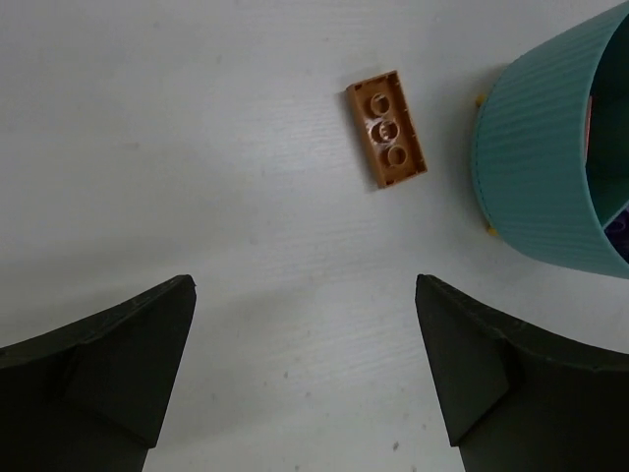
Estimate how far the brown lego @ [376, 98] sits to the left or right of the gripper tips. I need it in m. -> Right 0.042 meters
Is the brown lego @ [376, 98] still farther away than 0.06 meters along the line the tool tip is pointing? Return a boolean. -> True
